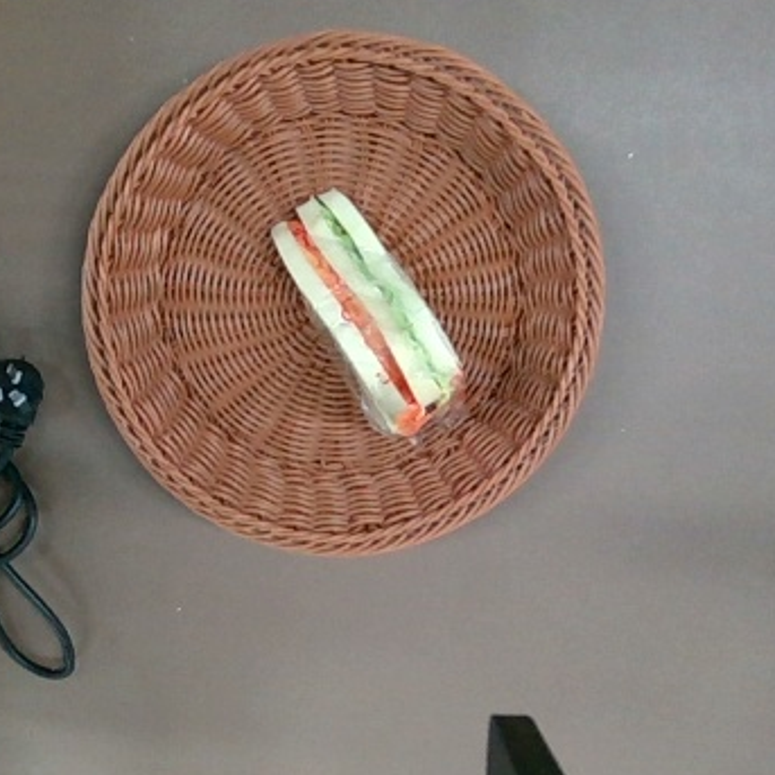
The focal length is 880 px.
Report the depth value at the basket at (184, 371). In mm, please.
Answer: 547 mm from the camera.
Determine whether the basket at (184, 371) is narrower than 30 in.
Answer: yep
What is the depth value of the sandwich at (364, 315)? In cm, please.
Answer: Approximately 45.8 cm.
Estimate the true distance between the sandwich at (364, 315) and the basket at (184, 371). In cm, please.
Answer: 14.0 cm or so.
